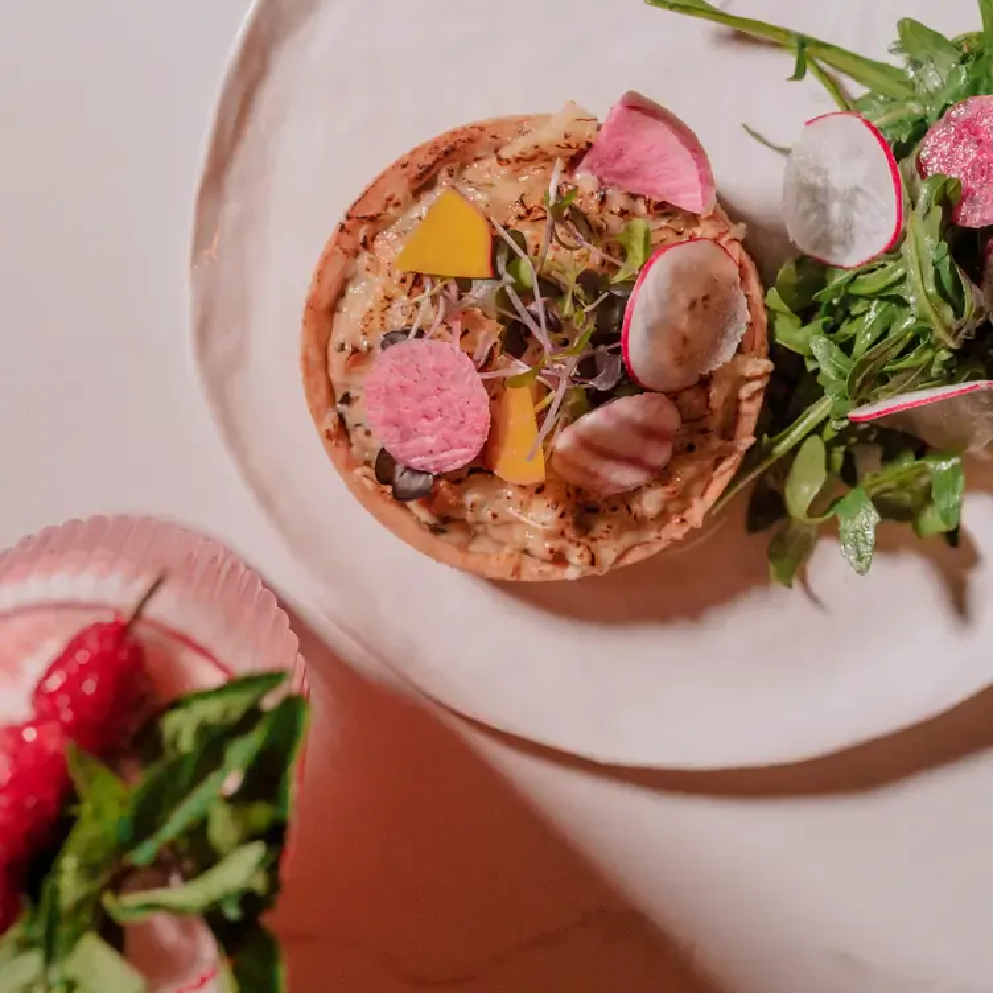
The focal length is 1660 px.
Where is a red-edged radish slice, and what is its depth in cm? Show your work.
Pixel: (843, 192)
Endpoints: (837, 114), (848, 268)
Size in pixels = √((848 − 837)² + (268 − 114)²) = 154 px
Actual size ≈ 3.4 cm
Depth = focal length × actual size / size in pixels = 1660 × 3.4 / 154 = 36.6 cm
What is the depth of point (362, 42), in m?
0.397
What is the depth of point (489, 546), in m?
0.372
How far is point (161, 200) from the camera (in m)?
0.399
